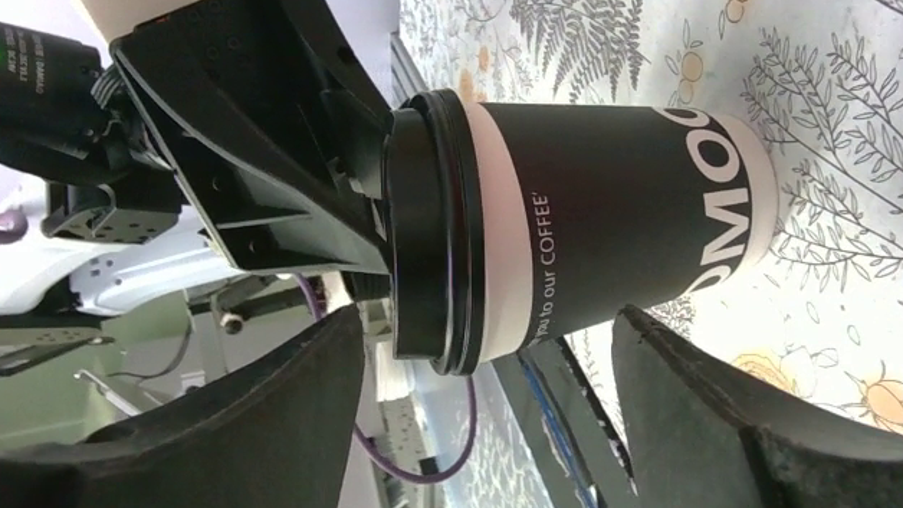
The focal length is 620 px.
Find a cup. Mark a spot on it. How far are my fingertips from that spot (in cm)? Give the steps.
Where the fingertips would meet: at (487, 312), depth ≈ 14.9 cm
Cup: at (575, 210), depth ≈ 17.8 cm
Forward = object depth − fingertip depth = 17.8 − 14.9 = 2.9 cm
Right of the fingertips ≈ 2.5 cm
Down from the fingertips ≈ -2.5 cm
Total distance = √(forward² + right² + down²) = √(2.9² + 2.5² + (-2.5)²) = 4.6 cm
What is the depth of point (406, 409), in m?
1.100
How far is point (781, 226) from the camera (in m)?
0.205
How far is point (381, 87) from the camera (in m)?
0.816
